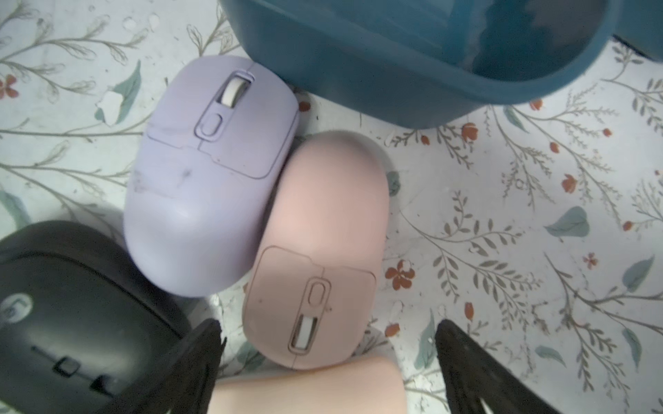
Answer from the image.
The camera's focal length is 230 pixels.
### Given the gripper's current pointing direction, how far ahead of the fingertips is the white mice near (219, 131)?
Estimated 0.036 metres.

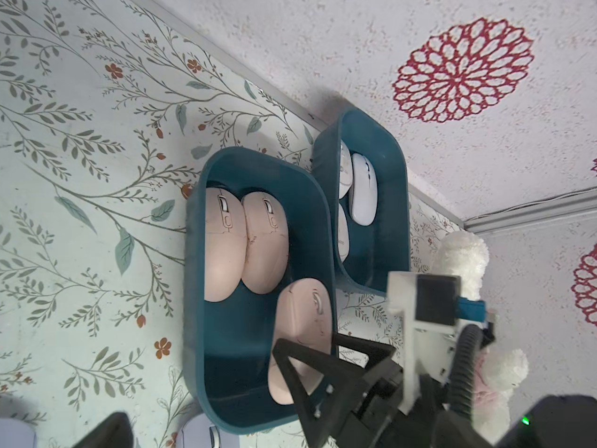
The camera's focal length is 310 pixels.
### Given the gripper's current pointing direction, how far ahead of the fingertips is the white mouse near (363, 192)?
Estimated 0.426 metres.

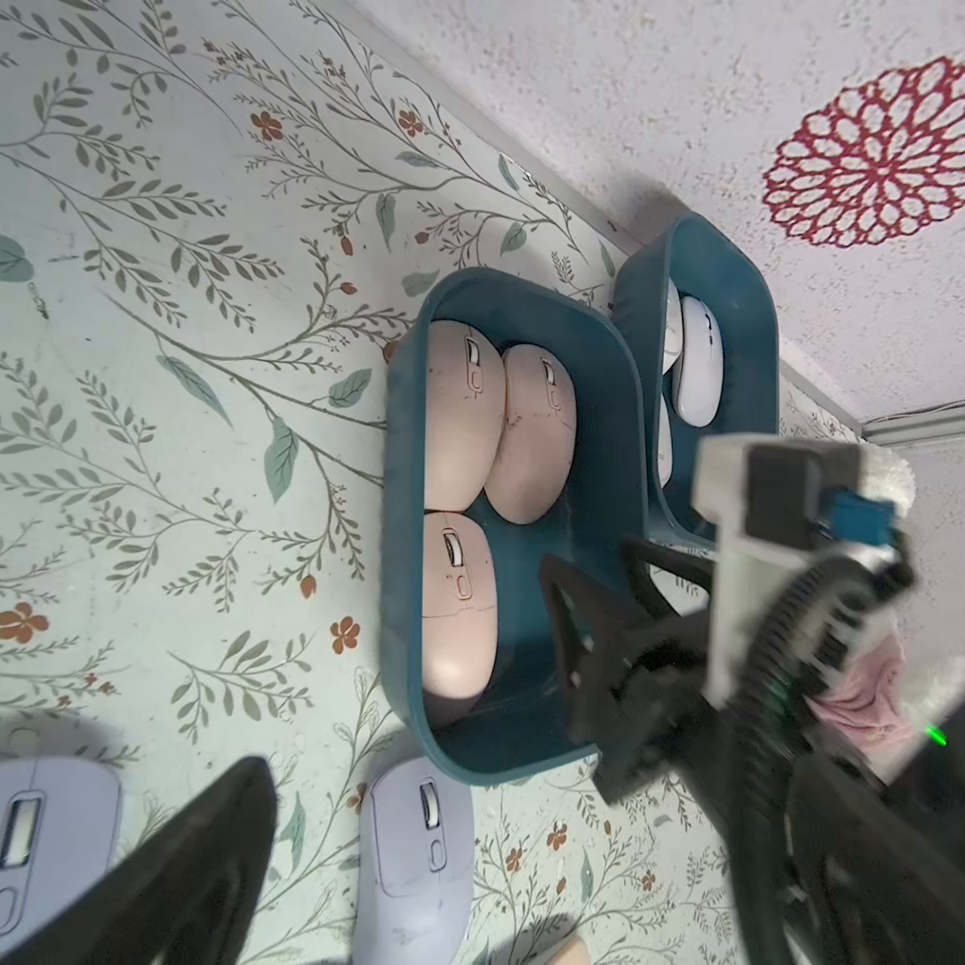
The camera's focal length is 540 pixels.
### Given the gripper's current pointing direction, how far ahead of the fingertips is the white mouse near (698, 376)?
Estimated 0.406 metres.

